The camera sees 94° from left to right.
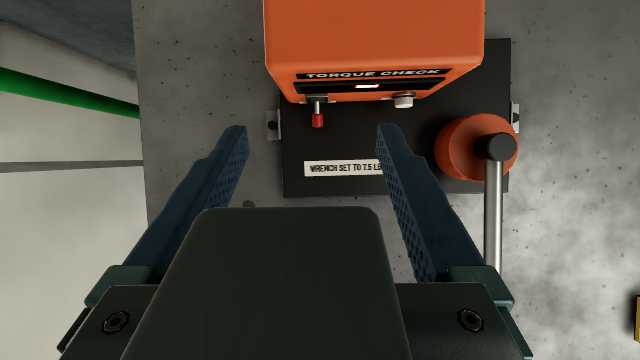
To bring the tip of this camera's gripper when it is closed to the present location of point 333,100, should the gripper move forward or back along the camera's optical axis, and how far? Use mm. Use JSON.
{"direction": "forward", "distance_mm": 208}

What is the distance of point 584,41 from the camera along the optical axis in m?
0.400

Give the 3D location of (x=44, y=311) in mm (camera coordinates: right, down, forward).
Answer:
(-734, 350, 799)

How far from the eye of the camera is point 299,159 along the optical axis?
398 millimetres

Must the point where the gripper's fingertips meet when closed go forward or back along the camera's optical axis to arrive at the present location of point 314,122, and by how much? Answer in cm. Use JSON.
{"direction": "forward", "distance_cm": 19.3}

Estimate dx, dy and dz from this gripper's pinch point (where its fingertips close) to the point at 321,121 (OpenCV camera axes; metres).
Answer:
(0.006, -0.047, 0.194)

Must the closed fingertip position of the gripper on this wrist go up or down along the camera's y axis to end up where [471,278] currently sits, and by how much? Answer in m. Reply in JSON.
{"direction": "down", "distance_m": 0.048}

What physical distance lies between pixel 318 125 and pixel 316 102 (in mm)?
27

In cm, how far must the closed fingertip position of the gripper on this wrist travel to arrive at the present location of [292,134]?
23.4

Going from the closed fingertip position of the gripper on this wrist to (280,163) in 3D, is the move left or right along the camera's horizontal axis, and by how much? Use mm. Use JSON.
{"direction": "left", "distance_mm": 51}

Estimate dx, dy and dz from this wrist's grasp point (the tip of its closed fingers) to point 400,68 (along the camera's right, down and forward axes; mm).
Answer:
(71, -68, 80)

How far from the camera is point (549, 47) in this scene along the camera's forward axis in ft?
1.316

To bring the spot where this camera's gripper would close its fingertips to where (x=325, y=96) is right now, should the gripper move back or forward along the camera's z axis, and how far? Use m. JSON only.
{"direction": "forward", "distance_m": 0.163}

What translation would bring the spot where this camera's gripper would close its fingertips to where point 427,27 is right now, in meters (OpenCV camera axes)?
(0.090, -0.098, 0.071)

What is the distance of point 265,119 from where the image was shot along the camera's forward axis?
414mm

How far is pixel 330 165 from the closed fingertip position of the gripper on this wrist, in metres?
0.231

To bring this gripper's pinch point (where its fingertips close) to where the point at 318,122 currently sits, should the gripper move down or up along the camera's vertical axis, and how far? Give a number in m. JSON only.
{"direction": "up", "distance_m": 0.045}

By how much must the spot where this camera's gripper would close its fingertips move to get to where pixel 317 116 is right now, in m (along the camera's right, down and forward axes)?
(0.001, -0.052, 0.188)
